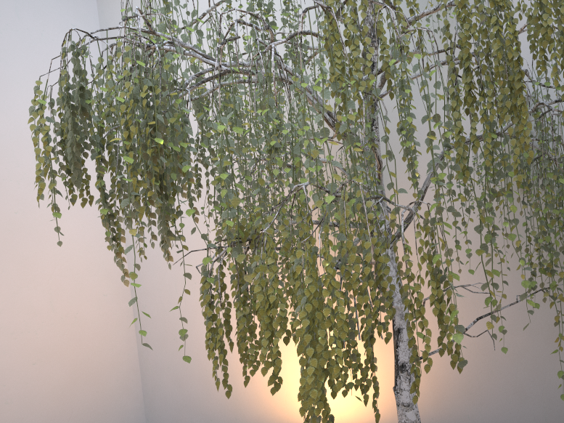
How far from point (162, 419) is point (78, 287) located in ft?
3.32

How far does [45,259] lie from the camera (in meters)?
4.15

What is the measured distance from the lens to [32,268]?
4081 mm

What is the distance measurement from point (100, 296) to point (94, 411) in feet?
2.36

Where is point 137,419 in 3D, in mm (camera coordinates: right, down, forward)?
(-915, 1388, 4391)

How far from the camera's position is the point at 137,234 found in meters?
1.98

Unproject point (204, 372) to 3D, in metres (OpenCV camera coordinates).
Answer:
(-0.47, 1.02, 4.09)

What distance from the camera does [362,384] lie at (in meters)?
1.68

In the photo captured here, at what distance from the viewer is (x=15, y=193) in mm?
4096

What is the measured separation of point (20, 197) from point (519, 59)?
3245 mm

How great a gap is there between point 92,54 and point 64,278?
150 cm

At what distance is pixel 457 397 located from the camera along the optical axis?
9.66 ft

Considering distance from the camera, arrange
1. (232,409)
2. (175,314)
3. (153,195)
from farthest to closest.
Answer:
(175,314) → (232,409) → (153,195)

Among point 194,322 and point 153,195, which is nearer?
point 153,195

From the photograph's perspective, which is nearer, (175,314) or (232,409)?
(232,409)

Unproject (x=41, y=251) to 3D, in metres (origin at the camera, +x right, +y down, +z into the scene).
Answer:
(-1.37, 0.25, 4.14)

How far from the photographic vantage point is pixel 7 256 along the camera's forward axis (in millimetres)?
3996

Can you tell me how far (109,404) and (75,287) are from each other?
778mm

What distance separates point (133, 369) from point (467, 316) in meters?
2.45

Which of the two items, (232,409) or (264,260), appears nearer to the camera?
(264,260)

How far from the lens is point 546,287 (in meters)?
2.66

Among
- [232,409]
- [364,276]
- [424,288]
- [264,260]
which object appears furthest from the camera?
[232,409]

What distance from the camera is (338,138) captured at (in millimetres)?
1949
